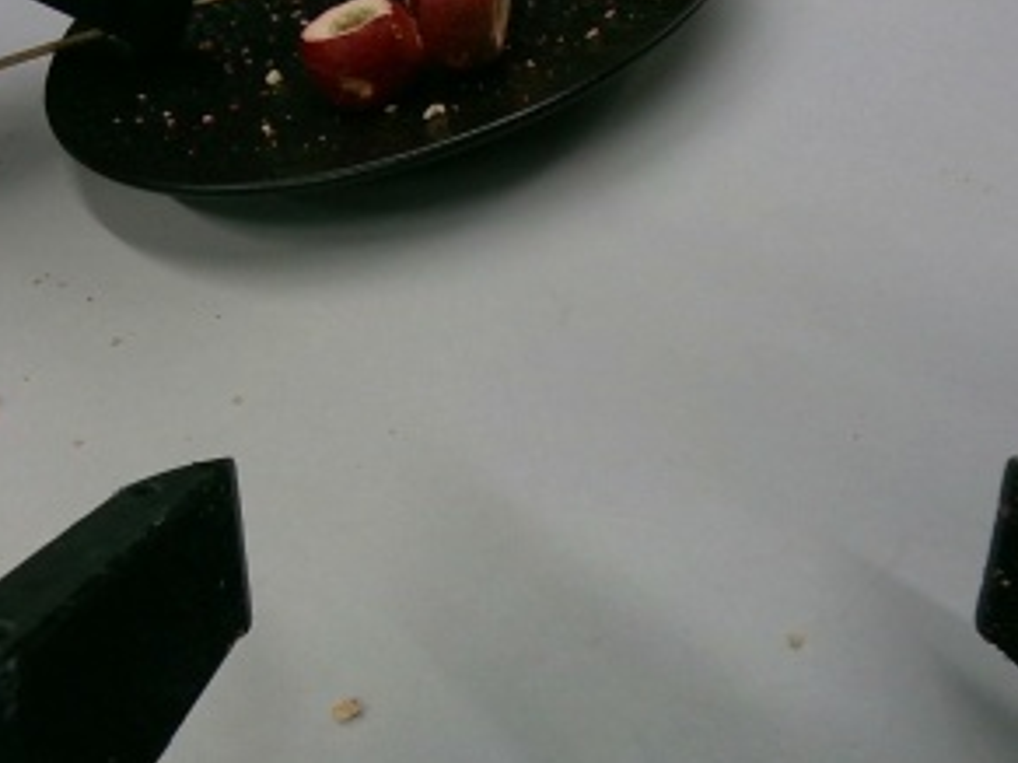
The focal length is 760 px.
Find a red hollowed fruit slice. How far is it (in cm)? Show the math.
Position in the image: (456, 43)
Edge pixels: (421, 31), (505, 31)
Size in pixels = 505 - 421 = 84 px
Actual size ~ 2.1 cm
Distance from the camera = focal length * actual size / size in pixels = 760 * 2.1 / 84 = 19.0 cm
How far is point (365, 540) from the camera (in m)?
0.135
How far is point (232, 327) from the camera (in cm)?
17.5
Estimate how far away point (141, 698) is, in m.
0.068
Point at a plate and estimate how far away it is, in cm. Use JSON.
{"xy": [201, 124], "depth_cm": 20.5}
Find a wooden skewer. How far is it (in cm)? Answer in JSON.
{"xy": [92, 36], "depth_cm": 23.4}
